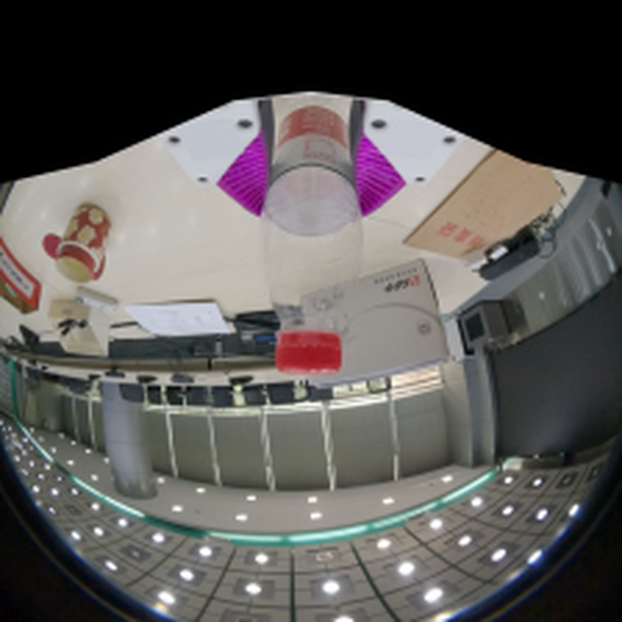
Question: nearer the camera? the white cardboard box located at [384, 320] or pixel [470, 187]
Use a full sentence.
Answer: Checking the white cardboard box located at [384, 320] against pixel [470, 187], the one with less depth is pixel [470, 187].

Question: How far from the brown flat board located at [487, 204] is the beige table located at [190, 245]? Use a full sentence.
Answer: The distance separating the beige table located at [190, 245] and the brown flat board located at [487, 204] is roughly 0.52 metres.

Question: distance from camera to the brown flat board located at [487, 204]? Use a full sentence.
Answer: Relative to the camera, the brown flat board located at [487, 204] sits at a depth of 0.30 metres.

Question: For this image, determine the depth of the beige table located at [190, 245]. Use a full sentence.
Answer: The picture puts the beige table located at [190, 245] at a depth of 0.36 metres.

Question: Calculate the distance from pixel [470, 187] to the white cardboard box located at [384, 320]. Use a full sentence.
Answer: As the crow flies, pixel [470, 187] to the white cardboard box located at [384, 320] is 0.31 metres.

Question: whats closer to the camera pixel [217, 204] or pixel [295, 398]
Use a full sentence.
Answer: Of the two, pixel [217, 204] and pixel [295, 398], the one nearest the camera is pixel [217, 204].

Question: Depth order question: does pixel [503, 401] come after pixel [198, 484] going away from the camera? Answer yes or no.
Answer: no

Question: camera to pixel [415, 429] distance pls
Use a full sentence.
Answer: As far as I can tell, pixel [415, 429] is 4.33 metres from the camera.

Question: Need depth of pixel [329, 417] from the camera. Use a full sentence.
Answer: The picture puts pixel [329, 417] at a depth of 4.74 metres.

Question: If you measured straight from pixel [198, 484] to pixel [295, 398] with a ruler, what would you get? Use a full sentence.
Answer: The actual distance between pixel [198, 484] and pixel [295, 398] is close to 3.46 metres.

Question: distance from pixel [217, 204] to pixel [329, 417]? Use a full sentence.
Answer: The segment joining pixel [217, 204] and pixel [329, 417] has a length of 5.07 metres.

